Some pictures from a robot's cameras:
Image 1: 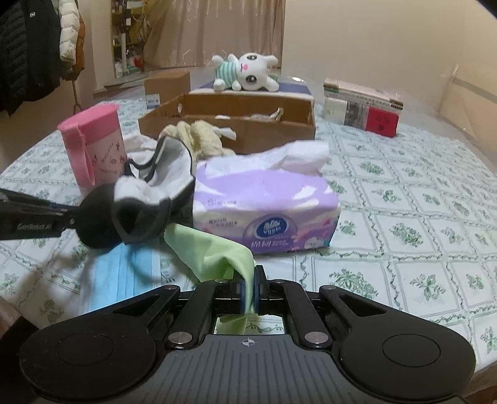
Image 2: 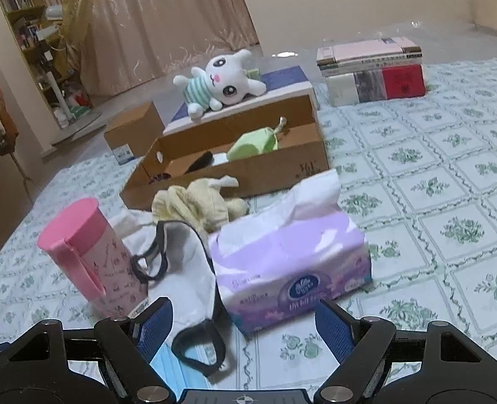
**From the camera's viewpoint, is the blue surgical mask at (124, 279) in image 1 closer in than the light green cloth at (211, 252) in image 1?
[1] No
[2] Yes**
[1]

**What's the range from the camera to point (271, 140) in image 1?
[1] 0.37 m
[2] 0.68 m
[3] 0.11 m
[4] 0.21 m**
[1]

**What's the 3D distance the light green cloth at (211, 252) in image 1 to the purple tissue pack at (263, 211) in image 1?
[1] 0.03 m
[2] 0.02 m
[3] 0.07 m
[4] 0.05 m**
[3]

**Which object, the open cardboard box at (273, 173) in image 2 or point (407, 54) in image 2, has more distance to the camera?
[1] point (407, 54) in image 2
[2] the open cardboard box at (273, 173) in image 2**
[1]

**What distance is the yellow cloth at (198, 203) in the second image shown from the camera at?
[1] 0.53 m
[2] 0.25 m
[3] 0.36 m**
[3]

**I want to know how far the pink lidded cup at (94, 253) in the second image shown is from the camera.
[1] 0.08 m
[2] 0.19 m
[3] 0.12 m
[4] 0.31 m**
[4]

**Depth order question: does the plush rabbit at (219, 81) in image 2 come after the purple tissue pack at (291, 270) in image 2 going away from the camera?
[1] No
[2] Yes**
[2]

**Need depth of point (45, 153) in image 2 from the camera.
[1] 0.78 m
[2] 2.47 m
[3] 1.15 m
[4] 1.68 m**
[4]

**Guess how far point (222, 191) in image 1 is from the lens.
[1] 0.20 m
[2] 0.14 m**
[1]

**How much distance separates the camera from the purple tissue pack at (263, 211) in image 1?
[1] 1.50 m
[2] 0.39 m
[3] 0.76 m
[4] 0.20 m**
[4]

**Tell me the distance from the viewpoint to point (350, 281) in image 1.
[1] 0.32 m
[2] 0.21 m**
[2]

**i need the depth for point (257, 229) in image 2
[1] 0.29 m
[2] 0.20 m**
[1]

